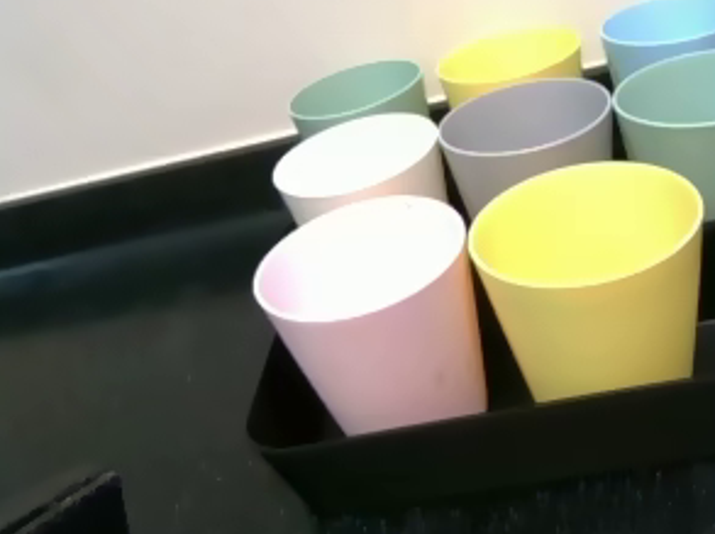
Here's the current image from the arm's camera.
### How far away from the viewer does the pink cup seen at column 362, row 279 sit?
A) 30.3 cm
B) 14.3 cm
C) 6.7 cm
A

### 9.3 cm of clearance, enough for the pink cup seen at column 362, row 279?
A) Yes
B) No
A

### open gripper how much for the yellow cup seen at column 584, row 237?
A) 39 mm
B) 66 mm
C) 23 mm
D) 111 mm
B

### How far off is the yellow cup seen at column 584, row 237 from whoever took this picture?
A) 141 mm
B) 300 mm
B

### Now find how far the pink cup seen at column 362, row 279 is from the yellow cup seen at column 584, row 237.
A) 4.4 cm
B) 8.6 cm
B

